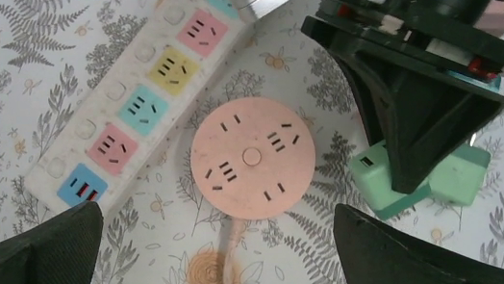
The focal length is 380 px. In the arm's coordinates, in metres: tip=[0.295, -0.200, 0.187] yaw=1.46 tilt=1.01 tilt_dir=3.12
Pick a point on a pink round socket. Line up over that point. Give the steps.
Pink round socket: pixel (253, 147)
Where the gripper would land: (244, 213)
Offset right in the picture ≈ 0.007 m
Offset up in the picture ≈ 0.053 m
Picture right, in the arm's axes = (cos(yaw), sin(yaw)) = (cos(1.46), sin(1.46)) = (0.111, 0.994)
Picture up, in the arm's axes = (-sin(yaw), cos(yaw)) = (-0.994, 0.111)
Move = offset right * picture right + offset up * picture up = 0.007 * (0.111, 0.994) + 0.053 * (-0.994, 0.111) = (-0.052, 0.013) m
New position = tip + move = (0.295, -0.200) + (-0.052, 0.013) = (0.243, -0.187) m
Length of the move = sqrt((-0.052)^2 + 0.013^2) = 0.054 m
Lined up before the move (within 0.02 m)? 0.054 >= 0.02, so no
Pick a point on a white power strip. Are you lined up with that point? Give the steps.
White power strip: pixel (123, 126)
Where the gripper would land: (244, 213)
Offset right in the picture ≈ -0.102 m
Offset up in the picture ≈ 0.073 m
Picture right, in the arm's axes = (cos(yaw), sin(yaw)) = (cos(1.46), sin(1.46)) = (0.111, 0.994)
Picture up, in the arm's axes = (-sin(yaw), cos(yaw)) = (-0.994, 0.111)
Move = offset right * picture right + offset up * picture up = -0.102 * (0.111, 0.994) + 0.073 * (-0.994, 0.111) = (-0.084, -0.093) m
New position = tip + move = (0.295, -0.200) + (-0.084, -0.093) = (0.211, -0.293) m
Length of the move = sqrt((-0.084)^2 + (-0.093)^2) = 0.125 m
Lined up (within 0.02 m)? 0.125 >= 0.02, so no
